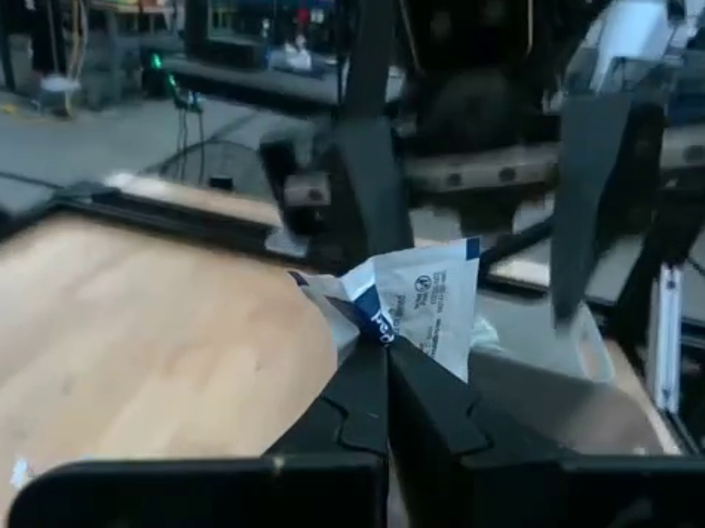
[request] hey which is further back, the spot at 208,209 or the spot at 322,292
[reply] the spot at 208,209
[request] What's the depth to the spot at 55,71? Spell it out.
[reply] three hundred ninety-eight centimetres
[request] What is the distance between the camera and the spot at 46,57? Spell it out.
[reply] three hundred ninety-three centimetres
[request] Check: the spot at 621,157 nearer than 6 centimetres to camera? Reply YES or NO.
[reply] NO
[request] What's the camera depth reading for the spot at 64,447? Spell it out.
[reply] thirty-two centimetres
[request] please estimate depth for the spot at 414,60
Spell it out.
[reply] eighteen centimetres
